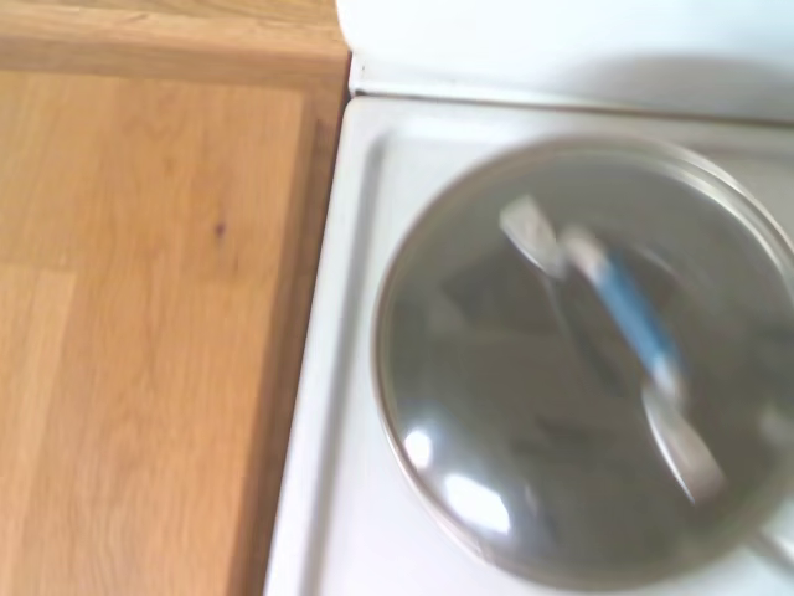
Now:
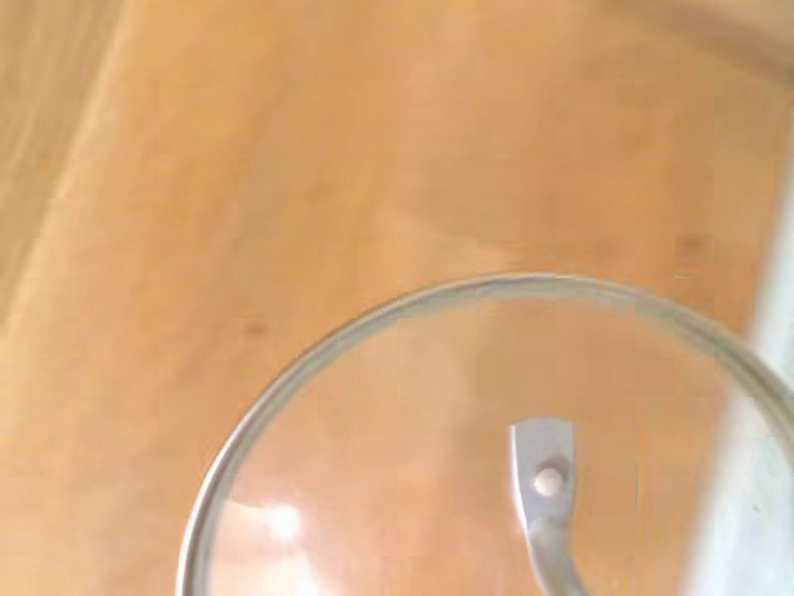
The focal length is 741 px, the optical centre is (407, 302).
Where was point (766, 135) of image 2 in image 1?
[271, 132]
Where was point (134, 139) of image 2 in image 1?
out of view
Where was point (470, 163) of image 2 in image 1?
[40, 215]
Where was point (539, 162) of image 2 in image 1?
[91, 200]
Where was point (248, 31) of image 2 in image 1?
out of view
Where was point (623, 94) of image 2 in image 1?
[150, 135]
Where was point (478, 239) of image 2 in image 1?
[51, 266]
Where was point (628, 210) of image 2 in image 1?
[165, 216]
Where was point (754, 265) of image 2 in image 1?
[276, 231]
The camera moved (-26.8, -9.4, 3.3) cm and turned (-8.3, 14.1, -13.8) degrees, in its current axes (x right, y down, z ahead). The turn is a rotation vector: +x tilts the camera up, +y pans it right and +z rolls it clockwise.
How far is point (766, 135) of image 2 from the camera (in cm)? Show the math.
Match in image 1: (271, 132)
Lens distortion: small
Without the rotation = (271, 132) rotated by (8.3, -14.1, 13.8) degrees = (125, -58)
Shift in x = 125 − 766 = -641 px
Pixels from centre = 125 − 407 = -282 px
Depth = (focal length × move right − pixels from centre × move ahead) ÷ shift = (741 × (-26.8) − (-282) × 3.3) ÷ (-641) = (-19858.8 − (-930.6)) ÷ (-641) = -18928.2 ÷ (-641) = 29.5 cm
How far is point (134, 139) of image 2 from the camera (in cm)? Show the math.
Match in image 1: out of view, so can't triangulate
Depth ≈ 25.1 cm
